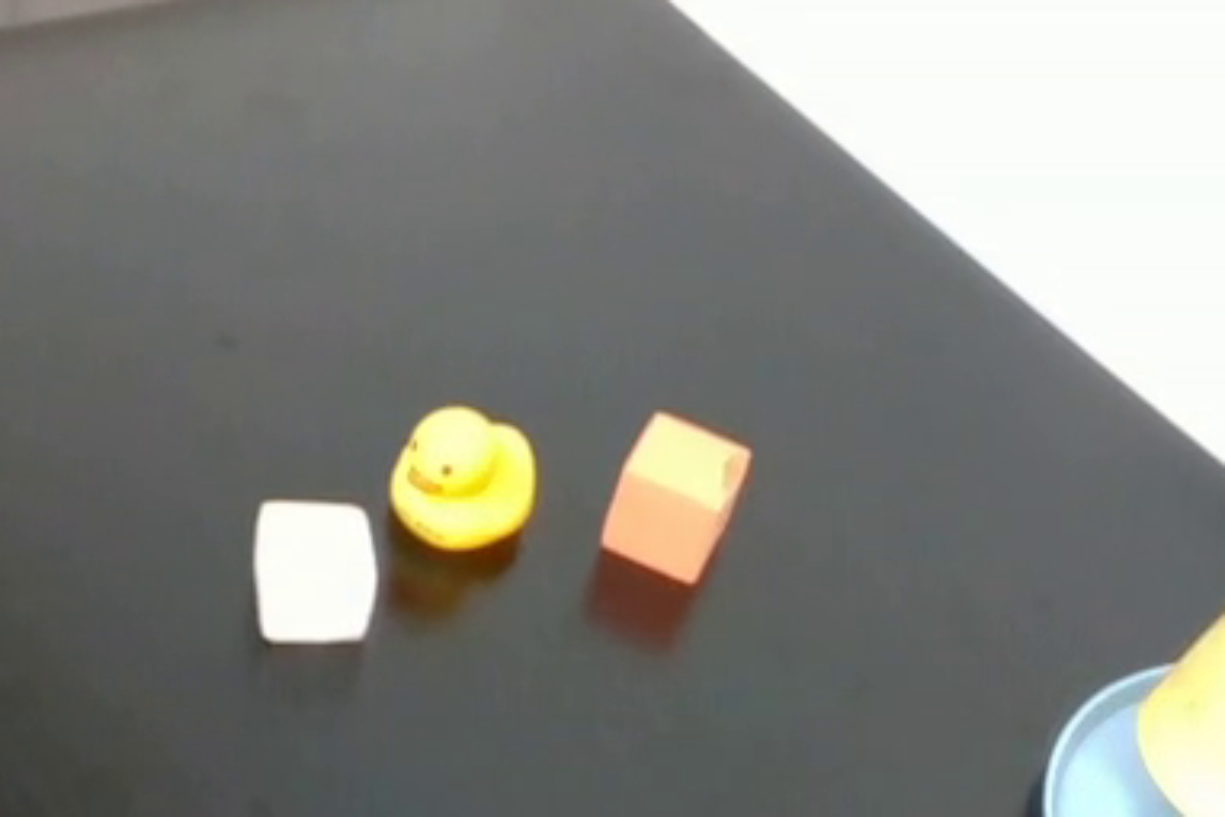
Q1. How broad is the white block at pixel (312, 565)? A rough figure will do.
A1. 37mm

Q2. i need the depth for the white block at pixel (312, 565)
A rough figure will do.
A2. 591mm

Q3. Along the viewing direction, how far away is the duck at pixel (466, 469)? A rough figure will do.
A3. 612mm

Q4. In the real world, how wide is the duck at pixel (466, 469)? A rough figure will do.
A4. 44mm

Q5. Straight-line distance, the duck at pixel (466, 469) to the white block at pixel (312, 565)? A rough figure will do.
A5. 60mm

